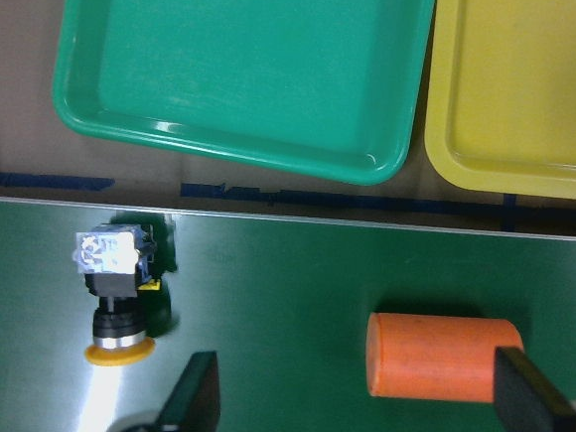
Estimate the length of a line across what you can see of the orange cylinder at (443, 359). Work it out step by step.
Physical size ≈ 4.5 cm
Edge pixels: (441, 399), (446, 316)
Size in the image = √((446 − 441)² + (399 − 316)²) = 83 px
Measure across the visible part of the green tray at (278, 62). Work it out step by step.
Physical size ≈ 24.7 cm
Edge pixels: (65, 17), (420, 73)
Size in the image = √((420 − 65)² + (73 − 17)²) = 359 px
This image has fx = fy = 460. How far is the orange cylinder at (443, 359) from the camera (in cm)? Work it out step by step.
Distance from the camera = focal length × physical size ÷ size in the image = 460 × 4.5 ÷ 83 = 24.9 cm
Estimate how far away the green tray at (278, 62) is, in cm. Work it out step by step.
Distance from the camera = focal length × physical size ÷ size in the image = 460 × 24.7 ÷ 359 = 31.6 cm
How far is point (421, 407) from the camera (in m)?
0.290
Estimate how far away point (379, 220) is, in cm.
34.9
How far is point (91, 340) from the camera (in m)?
0.283
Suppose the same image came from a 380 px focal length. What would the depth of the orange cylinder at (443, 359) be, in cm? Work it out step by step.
Distance from the camera = focal length × physical size ÷ size in the image = 380 × 4.5 ÷ 83 = 20.6 cm
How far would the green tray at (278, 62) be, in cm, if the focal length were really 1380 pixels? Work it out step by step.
Distance from the camera = focal length × physical size ÷ size in the image = 1380 × 24.7 ÷ 359 = 94.9 cm
